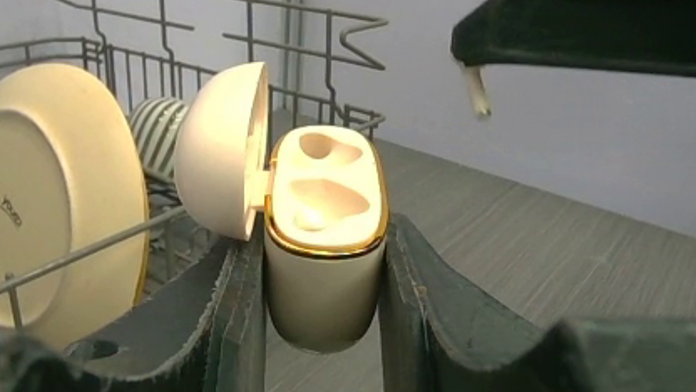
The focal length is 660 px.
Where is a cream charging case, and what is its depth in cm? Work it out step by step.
Pixel: (317, 191)
Edges: (207, 84), (376, 305)
Apparent size = sqrt((376 - 207)^2 + (305 - 84)^2) = 278 px
True size: about 5.2 cm
Distance = focal length * true size / apparent size = 660 * 5.2 / 278 = 12.3 cm
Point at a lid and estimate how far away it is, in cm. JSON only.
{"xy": [221, 151], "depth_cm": 11.2}
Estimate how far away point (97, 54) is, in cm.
76.8
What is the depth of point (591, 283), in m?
0.632
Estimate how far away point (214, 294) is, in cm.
9.4
